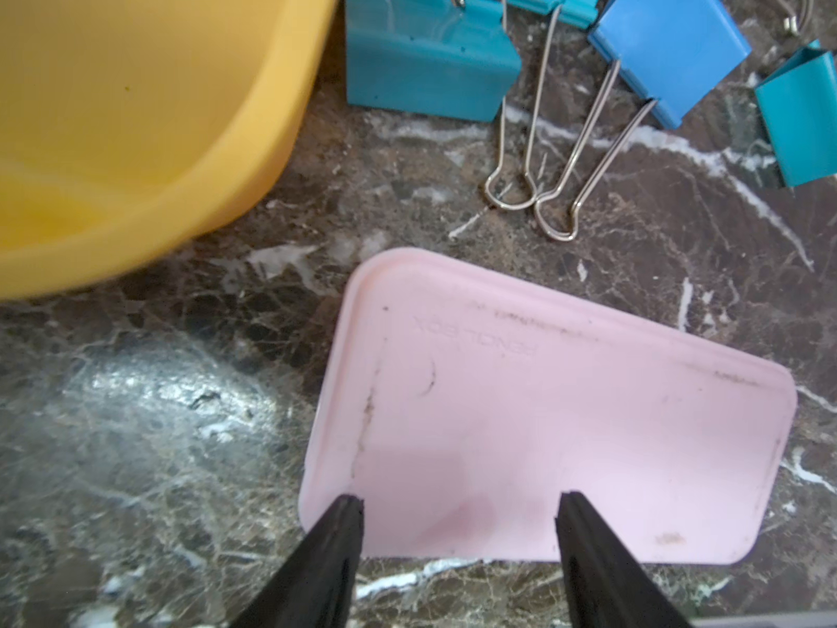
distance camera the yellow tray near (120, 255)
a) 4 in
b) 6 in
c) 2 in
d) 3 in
c
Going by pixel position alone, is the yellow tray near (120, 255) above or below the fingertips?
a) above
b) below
a
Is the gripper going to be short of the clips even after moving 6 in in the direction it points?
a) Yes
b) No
b
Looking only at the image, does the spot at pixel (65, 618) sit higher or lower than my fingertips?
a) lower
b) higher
a
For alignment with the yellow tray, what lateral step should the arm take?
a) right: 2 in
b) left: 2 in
b
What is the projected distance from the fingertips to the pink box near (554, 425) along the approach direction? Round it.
1 in.
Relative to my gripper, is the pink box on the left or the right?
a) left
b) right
b
